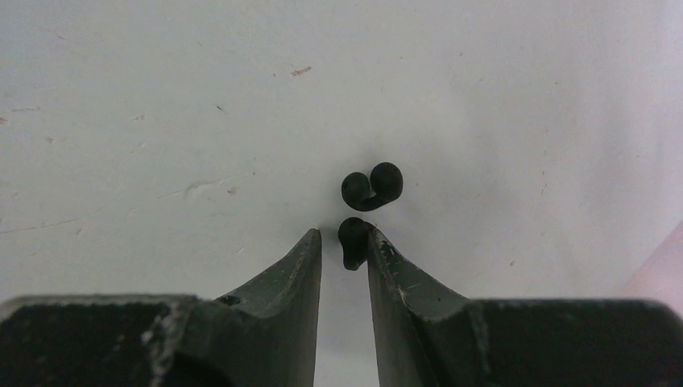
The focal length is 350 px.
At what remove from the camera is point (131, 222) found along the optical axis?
115 millimetres

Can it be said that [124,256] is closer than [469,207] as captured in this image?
Yes

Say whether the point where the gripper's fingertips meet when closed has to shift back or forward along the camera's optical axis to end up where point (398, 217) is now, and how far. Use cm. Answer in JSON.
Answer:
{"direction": "forward", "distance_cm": 2.5}

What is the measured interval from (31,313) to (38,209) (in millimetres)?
90

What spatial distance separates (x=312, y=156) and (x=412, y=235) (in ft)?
0.260

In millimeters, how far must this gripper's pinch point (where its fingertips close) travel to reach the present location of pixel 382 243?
31

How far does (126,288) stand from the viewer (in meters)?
0.123

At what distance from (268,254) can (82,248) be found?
64mm

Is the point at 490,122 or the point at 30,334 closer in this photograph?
the point at 30,334

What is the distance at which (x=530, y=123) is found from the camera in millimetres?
195

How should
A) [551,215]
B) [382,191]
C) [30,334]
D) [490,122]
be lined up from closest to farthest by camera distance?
[30,334]
[382,191]
[490,122]
[551,215]

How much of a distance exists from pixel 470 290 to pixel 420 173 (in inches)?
4.62

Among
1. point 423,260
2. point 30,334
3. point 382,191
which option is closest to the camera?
point 30,334

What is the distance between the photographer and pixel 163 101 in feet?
0.343

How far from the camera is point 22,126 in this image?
0.300 feet

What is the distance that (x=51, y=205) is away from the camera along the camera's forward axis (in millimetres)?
102

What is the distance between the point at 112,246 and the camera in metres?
0.115

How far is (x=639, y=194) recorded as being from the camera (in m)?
0.315

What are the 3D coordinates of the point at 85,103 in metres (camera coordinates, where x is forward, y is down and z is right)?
(0.096, -0.026, -0.072)

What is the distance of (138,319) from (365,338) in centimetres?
18.9

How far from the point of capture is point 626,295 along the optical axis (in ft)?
1.335

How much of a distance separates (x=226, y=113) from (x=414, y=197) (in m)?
0.100

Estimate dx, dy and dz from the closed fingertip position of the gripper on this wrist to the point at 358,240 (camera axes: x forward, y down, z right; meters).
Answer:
(0.003, 0.003, 0.007)

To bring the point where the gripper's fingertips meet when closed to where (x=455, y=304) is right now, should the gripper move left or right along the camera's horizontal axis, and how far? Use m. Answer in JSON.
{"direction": "right", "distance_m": 0.023}

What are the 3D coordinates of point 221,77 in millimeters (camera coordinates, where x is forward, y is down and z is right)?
(110, -37, -39)

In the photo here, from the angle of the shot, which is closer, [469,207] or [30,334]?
[30,334]

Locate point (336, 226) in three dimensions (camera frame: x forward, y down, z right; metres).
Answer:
(0.158, 0.014, -0.004)
